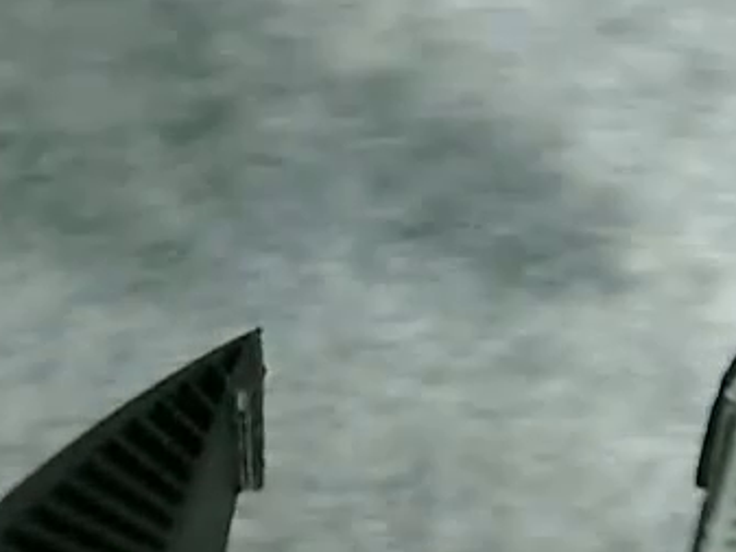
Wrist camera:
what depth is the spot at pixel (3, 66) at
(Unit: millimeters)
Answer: The spot at pixel (3, 66) sits about 129 millimeters away.
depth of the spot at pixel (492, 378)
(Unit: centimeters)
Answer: About 13.9 centimeters.
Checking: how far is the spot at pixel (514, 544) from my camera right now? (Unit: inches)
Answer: Depth: 5.7 inches.
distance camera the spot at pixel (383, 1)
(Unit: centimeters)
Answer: Its depth is about 12.8 centimeters.
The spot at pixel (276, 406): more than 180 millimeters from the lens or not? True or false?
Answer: False
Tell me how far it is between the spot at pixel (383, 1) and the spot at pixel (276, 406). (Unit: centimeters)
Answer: About 5.8 centimeters apart.
